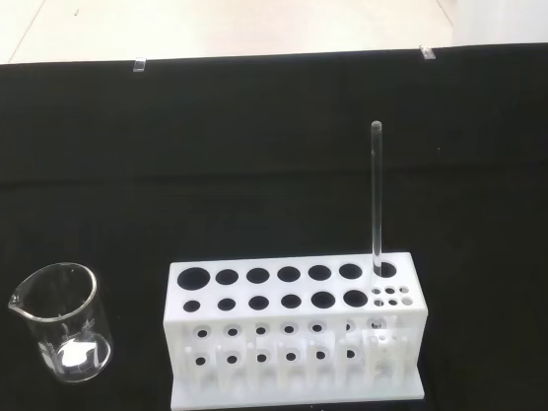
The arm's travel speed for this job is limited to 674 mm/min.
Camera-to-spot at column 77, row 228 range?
About 29.0 in.
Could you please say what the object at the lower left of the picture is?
A clear glass beaker
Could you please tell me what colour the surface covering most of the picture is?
The surface is black.
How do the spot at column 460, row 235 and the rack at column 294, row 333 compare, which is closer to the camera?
The rack at column 294, row 333.
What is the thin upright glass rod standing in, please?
The white test tube rack
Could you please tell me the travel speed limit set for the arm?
The arm's travel speed limit is 674 mm/min.
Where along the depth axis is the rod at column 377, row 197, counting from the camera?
About 19.8 in.
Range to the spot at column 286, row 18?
About 102.0 in.
